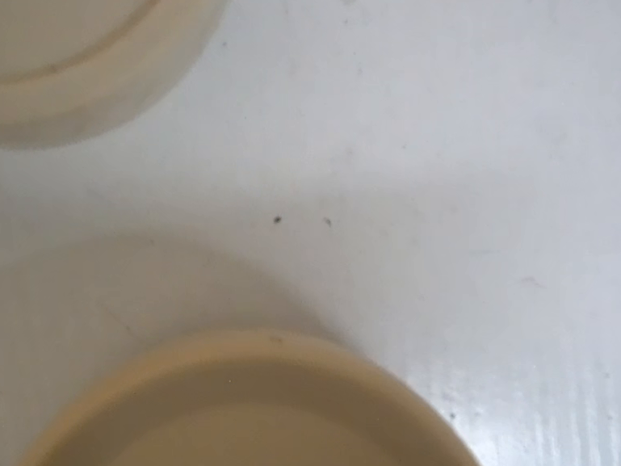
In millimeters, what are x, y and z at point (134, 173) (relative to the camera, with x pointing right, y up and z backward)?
(-31, 10, -93)

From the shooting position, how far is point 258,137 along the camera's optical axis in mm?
97

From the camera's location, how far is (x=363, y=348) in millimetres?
103

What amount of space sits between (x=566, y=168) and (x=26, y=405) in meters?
0.109

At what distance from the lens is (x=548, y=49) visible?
109 millimetres

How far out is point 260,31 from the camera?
0.097 m

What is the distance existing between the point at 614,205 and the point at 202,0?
85mm

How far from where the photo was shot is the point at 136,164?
0.305 feet

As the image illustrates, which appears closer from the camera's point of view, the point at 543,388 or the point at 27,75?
the point at 27,75

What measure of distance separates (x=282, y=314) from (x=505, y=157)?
0.164ft

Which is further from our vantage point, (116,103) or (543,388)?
(543,388)

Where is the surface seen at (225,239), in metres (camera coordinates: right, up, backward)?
(-0.016, -0.001, -0.097)

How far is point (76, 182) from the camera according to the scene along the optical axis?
91 mm

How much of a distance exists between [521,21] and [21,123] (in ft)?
0.287

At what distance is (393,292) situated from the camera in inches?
4.10

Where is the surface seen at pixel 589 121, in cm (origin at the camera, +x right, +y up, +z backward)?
(5.1, 1.9, -11.1)

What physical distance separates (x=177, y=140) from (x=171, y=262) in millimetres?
20

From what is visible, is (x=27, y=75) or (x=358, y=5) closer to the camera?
(x=27, y=75)

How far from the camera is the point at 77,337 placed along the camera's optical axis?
0.092m

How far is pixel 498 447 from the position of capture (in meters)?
0.111
